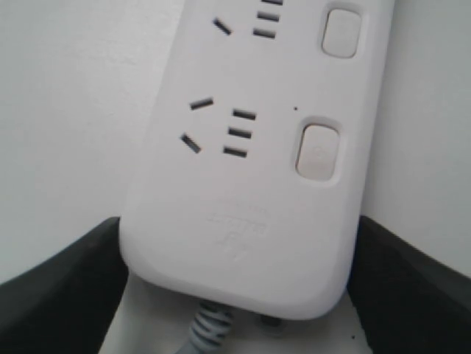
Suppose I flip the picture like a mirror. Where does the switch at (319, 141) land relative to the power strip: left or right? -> left
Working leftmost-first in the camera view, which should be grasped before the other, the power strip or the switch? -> the power strip
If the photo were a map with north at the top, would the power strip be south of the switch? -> yes
